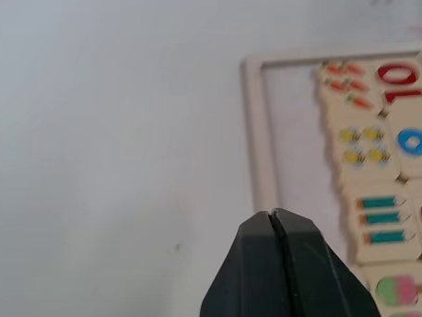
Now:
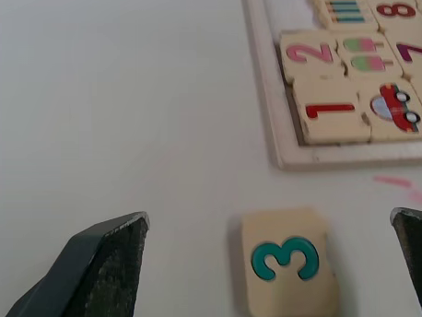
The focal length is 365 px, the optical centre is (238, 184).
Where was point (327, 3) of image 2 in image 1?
[358, 203]
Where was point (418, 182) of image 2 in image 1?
out of view
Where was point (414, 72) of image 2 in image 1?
out of view
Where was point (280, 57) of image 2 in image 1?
hidden
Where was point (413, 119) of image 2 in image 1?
out of view
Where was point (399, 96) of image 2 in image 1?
out of view
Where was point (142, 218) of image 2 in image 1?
on the gripper
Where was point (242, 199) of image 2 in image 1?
out of view
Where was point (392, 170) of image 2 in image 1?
out of view
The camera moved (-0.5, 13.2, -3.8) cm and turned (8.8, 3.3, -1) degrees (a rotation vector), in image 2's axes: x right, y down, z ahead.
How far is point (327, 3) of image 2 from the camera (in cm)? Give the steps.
Match in image 1: (358, 203)
Lens distortion: small
With the camera's turn undone = (358, 203) rotated by (-8.8, -3.3, 1) degrees = (336, 261)
Shift in y = 261 - 3 = 258 px
Pixels from centre = 261 - 184 = 77 px
Depth = (focal length * move down - pixels from centre * move ahead) / shift = (365 * 13.2 - 77 * (-3.8)) / 258 = (4818 - (-292.6)) / 258 = 5110.6 / 258 = 19.8 cm
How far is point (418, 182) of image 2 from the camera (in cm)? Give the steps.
Match in image 1: out of view, so can't triangulate
Depth ~ 13.6 cm
